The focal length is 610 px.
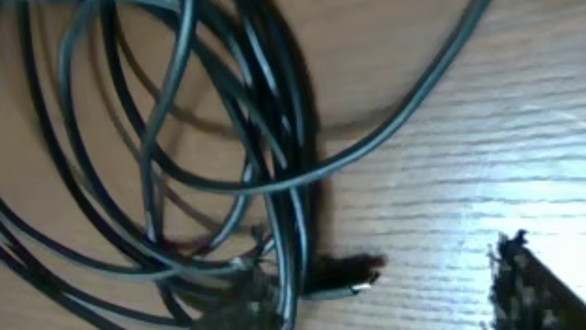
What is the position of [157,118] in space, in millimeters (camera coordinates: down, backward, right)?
(-16, -213, -45)

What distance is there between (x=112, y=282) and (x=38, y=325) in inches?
2.83

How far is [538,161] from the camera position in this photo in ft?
0.527

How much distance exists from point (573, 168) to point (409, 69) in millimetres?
53

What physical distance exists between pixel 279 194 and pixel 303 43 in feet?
0.160

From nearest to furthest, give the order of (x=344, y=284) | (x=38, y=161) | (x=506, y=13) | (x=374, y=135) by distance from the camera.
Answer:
(x=506, y=13), (x=374, y=135), (x=344, y=284), (x=38, y=161)

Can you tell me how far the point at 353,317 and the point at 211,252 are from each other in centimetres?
6.2

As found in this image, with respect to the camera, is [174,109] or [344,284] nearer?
[344,284]

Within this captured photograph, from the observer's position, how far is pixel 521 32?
152 millimetres

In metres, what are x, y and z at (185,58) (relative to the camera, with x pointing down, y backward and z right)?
(-0.034, -0.192, -0.033)

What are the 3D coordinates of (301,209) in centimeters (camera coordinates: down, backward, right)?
(1.4, -19.9, 0.3)

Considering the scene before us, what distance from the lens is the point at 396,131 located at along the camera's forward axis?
18.2 centimetres

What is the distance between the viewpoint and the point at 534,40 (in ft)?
0.495

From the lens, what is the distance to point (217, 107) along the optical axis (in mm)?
219

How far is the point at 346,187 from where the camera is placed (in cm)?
19.9

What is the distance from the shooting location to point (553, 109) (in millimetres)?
154

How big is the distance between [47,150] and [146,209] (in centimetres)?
6.7

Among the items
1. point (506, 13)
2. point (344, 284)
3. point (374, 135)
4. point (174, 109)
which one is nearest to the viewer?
point (506, 13)

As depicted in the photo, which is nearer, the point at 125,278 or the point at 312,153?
the point at 312,153

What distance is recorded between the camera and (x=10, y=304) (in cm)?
34.0

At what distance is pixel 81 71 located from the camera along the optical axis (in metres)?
0.255

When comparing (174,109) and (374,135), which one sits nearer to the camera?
(374,135)

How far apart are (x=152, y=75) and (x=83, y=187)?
7.2 cm
